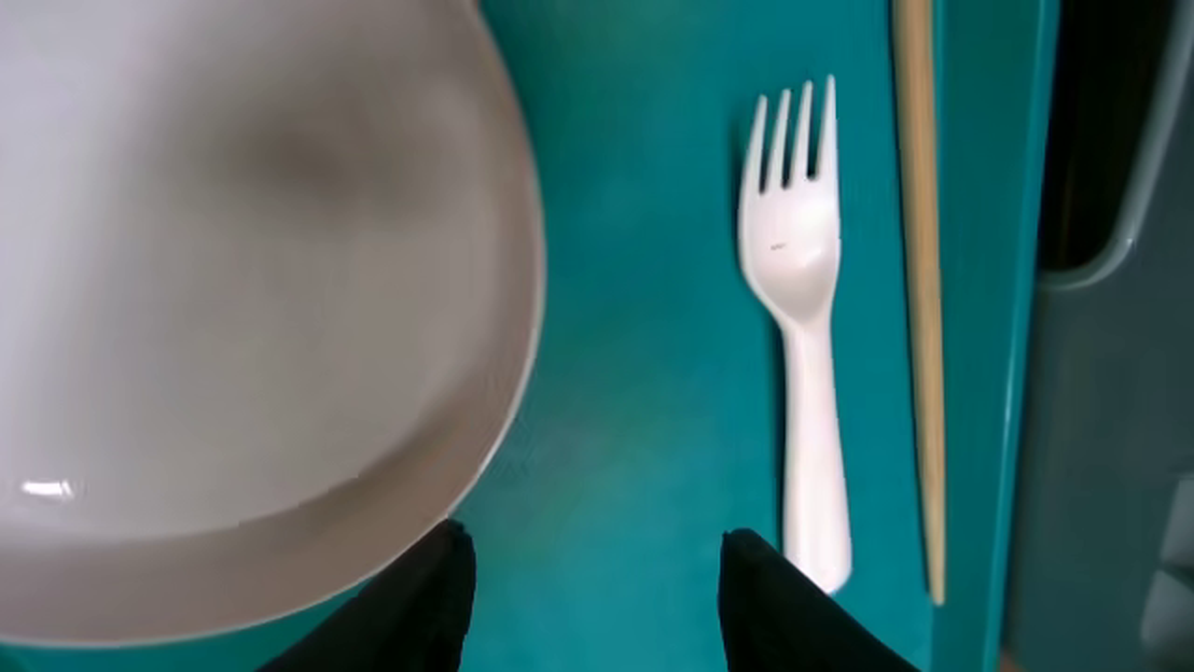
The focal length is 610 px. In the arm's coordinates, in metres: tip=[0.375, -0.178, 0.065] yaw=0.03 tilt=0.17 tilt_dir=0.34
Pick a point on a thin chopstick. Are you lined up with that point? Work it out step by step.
Thin chopstick: at (918, 280)
Going straight down, the gripper lands at: (553, 369)
Gap right in the image ~ 0.096 m
Gap up in the image ~ 0.021 m
Image right, in the arm's axes = (cos(yaw), sin(yaw)) = (cos(0.03), sin(0.03)) = (1.000, 0.030)
Image up, in the arm's axes = (-sin(yaw), cos(yaw)) = (-0.030, 1.000)
Move = gap right * image right + gap up * image up = 0.096 * (1.000, 0.030) + 0.021 * (-0.030, 1.000) = (0.095, 0.024) m
Target = tip + move = (0.375, -0.178) + (0.095, 0.024) = (0.470, -0.154) m
Distance to move = sqrt(0.095**2 + 0.024**2) = 0.098 m
Lined up (within 0.02 m)? 0.098 >= 0.02, so no
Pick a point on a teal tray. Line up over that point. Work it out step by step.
Teal tray: at (635, 411)
Going straight down, the gripper lands at: (553, 369)
Gap right in the image ~ 0.022 m
Gap up in the image ~ -0.015 m
Image right, in the arm's axes = (cos(yaw), sin(yaw)) = (cos(0.03), sin(0.03)) = (1.000, 0.030)
Image up, in the arm's axes = (-sin(yaw), cos(yaw)) = (-0.030, 1.000)
Move = gap right * image right + gap up * image up = 0.022 * (1.000, 0.030) + (-0.015) * (-0.030, 1.000) = (0.022, -0.014) m
Target = tip + move = (0.375, -0.178) + (0.022, -0.014) = (0.397, -0.192) m
Distance to move = sqrt(0.022**2 + (-0.014)**2) = 0.026 m
Already lined up (within 0.02 m)? 0.026 >= 0.02, so no
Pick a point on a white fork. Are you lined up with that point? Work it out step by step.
White fork: at (806, 353)
Going straight down, the gripper lands at: (553, 369)
Gap right in the image ~ 0.063 m
Gap up in the image ~ 0.004 m
Image right, in the arm's axes = (cos(yaw), sin(yaw)) = (cos(0.03), sin(0.03)) = (1.000, 0.030)
Image up, in the arm's axes = (-sin(yaw), cos(yaw)) = (-0.030, 1.000)
Move = gap right * image right + gap up * image up = 0.063 * (1.000, 0.030) + 0.004 * (-0.030, 1.000) = (0.063, 0.006) m
Target = tip + move = (0.375, -0.178) + (0.063, 0.006) = (0.438, -0.172) m
Distance to move = sqrt(0.063**2 + 0.006**2) = 0.063 m
Lined up (within 0.02 m)? 0.063 >= 0.02, so no
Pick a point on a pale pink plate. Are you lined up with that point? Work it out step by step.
Pale pink plate: at (243, 280)
Going straight down, the gripper lands at: (553, 369)
Gap right in the image ~ -0.068 m
Gap up in the image ~ 0.027 m
Image right, in the arm's axes = (cos(yaw), sin(yaw)) = (cos(0.03), sin(0.03)) = (1.000, 0.030)
Image up, in the arm's axes = (-sin(yaw), cos(yaw)) = (-0.030, 1.000)
Move = gap right * image right + gap up * image up = -0.068 * (1.000, 0.030) + 0.027 * (-0.030, 1.000) = (-0.069, 0.025) m
Target = tip + move = (0.375, -0.178) + (-0.069, 0.025) = (0.306, -0.153) m
Distance to move = sqrt((-0.069)**2 + 0.025**2) = 0.073 m
Lined up (within 0.02 m)? 0.073 >= 0.02, so no
